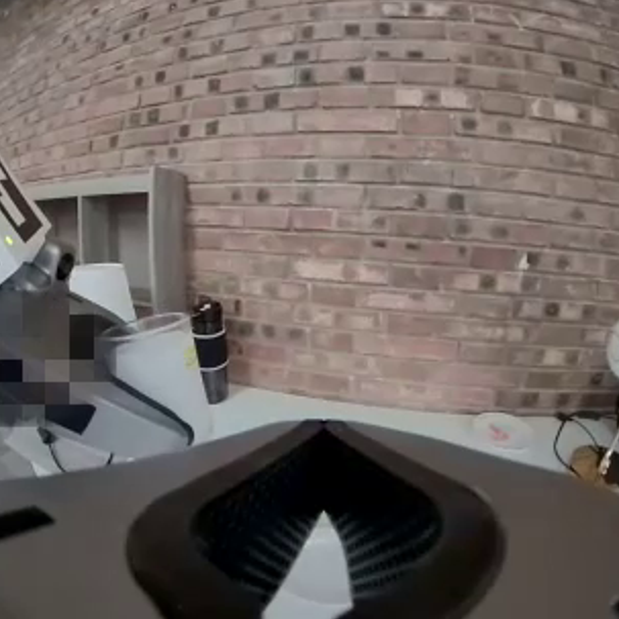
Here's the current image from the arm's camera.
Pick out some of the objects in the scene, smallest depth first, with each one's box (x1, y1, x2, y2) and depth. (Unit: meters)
white bucket: [98, 313, 212, 445]; 0.146 m
white bucket: [67, 264, 137, 323]; 0.534 m
white round dish: [472, 413, 533, 451]; 0.614 m
gray shelf unit: [25, 168, 188, 315]; 0.782 m

